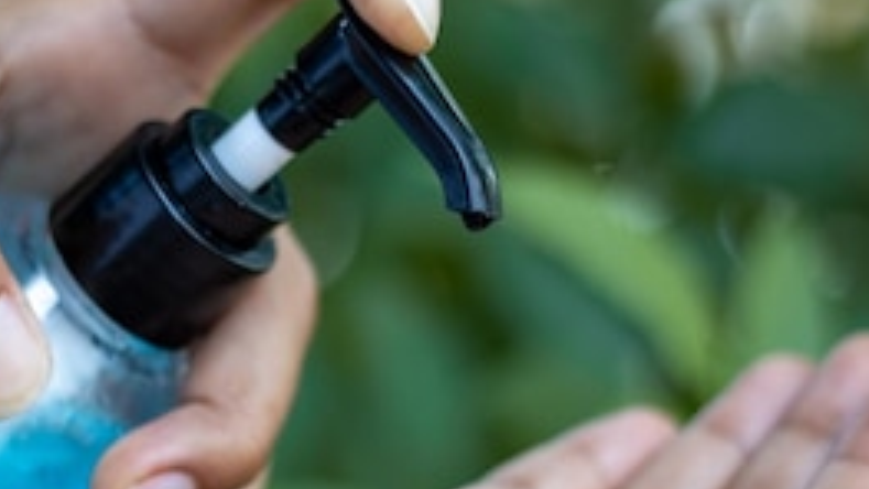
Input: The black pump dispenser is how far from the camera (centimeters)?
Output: approximately 53.3 centimetres
